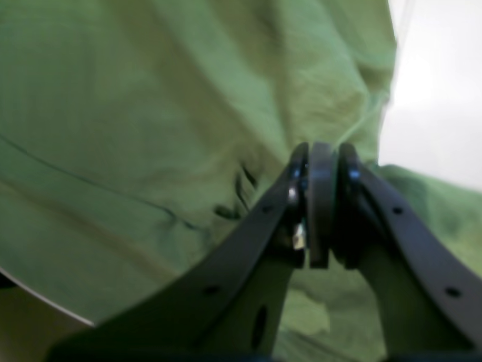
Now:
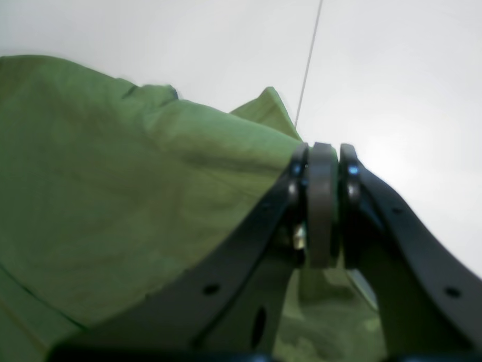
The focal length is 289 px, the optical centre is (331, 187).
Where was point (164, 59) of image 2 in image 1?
out of view
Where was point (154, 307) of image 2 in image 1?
on the gripper
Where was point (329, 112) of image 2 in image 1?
out of view
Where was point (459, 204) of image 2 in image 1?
out of view
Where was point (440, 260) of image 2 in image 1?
on the gripper
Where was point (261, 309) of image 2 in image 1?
on the gripper
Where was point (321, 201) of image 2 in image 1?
moved
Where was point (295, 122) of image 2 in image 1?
out of view
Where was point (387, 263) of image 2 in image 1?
on the gripper
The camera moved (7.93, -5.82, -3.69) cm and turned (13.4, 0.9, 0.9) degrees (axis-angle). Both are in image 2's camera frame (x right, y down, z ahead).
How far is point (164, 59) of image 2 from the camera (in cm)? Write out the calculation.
Match in image 1: out of view, so can't triangulate
Estimated depth ~ 24.9 cm
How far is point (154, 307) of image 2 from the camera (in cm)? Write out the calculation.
Match in image 1: it moves with the camera, so can't triangulate
Estimated depth ~ 5.2 cm
